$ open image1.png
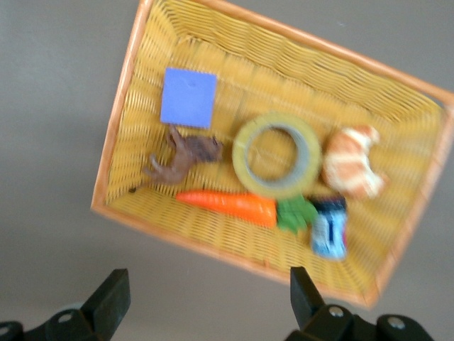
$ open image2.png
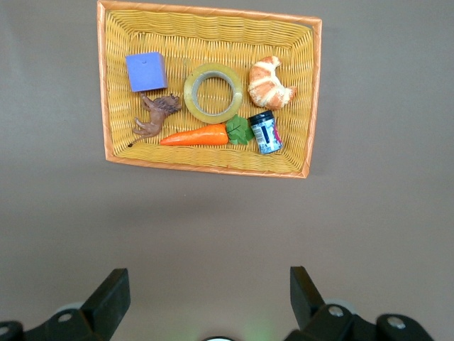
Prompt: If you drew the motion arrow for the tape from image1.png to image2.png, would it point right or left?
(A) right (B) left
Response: B

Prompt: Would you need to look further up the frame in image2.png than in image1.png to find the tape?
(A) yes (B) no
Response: A

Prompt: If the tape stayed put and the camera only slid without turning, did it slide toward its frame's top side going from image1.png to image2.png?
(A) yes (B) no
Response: B

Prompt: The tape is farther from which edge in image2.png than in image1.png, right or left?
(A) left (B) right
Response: B

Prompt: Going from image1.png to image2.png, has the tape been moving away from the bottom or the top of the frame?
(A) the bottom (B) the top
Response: A

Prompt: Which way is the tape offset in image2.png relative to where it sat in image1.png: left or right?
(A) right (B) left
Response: B

